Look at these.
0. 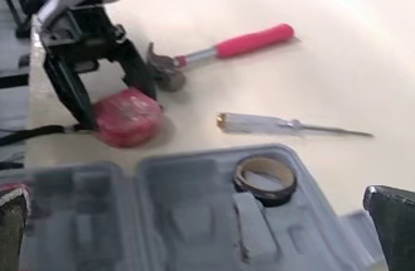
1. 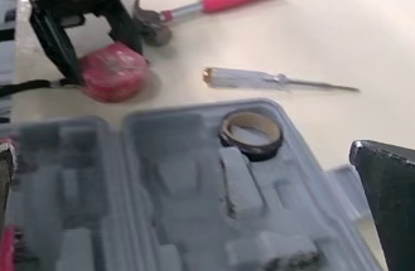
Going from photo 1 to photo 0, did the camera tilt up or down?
up
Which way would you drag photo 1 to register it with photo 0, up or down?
down
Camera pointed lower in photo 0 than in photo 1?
no
